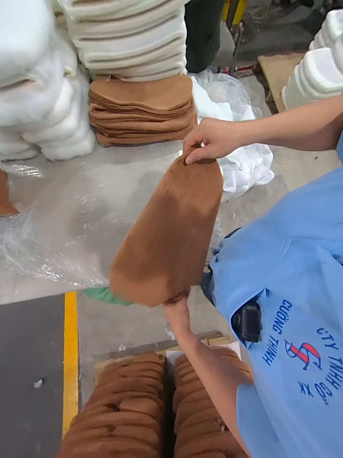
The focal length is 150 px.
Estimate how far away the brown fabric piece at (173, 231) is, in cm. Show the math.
Opposite edges: (184, 155), (148, 306)
Actual span ≈ 40.4 cm
Span in pixels = √((184 - 148)² + (306 - 155)²) = 155 px
Depth = focal length × actual span / span in pixels = 150 × 40.4 / 155 = 39.1 cm
